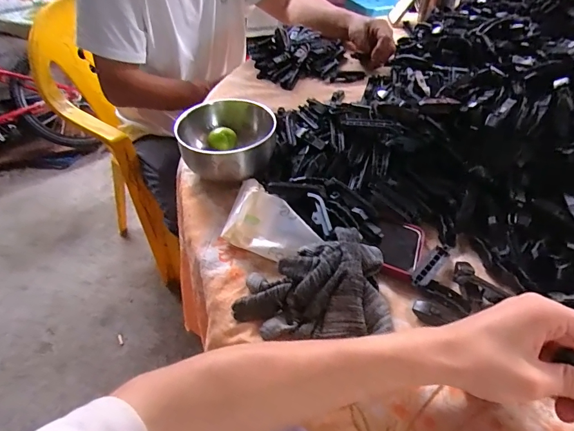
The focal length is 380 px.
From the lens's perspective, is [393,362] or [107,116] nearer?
[393,362]

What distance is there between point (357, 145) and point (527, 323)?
0.284m

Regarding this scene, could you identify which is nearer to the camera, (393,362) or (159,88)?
(393,362)

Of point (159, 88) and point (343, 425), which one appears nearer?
point (343, 425)

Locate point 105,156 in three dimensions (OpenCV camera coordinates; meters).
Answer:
(-1.018, -0.330, 2.103)

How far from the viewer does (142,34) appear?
3.050 ft

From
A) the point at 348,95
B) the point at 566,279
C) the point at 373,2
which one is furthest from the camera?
the point at 373,2

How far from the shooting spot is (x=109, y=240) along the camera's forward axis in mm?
1527

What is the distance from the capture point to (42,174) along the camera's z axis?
1.741 m

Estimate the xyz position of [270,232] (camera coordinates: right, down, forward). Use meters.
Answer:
(-0.018, 0.019, 0.413)

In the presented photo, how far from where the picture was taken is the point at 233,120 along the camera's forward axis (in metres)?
0.524

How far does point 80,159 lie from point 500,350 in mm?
2136

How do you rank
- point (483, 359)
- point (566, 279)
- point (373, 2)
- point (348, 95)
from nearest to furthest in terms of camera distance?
point (483, 359) < point (566, 279) < point (348, 95) < point (373, 2)

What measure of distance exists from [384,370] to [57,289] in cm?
130.5

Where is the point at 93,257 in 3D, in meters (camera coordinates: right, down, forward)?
(-0.753, 0.165, 1.463)

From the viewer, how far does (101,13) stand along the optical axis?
0.869m

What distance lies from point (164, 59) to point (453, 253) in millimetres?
884

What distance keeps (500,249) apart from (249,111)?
1.146ft

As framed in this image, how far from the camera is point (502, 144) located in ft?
1.438

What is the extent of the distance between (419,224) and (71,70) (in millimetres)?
1447

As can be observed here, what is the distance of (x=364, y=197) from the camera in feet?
1.462

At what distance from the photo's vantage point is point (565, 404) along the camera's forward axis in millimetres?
273

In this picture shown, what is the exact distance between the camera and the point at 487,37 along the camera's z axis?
0.552 m
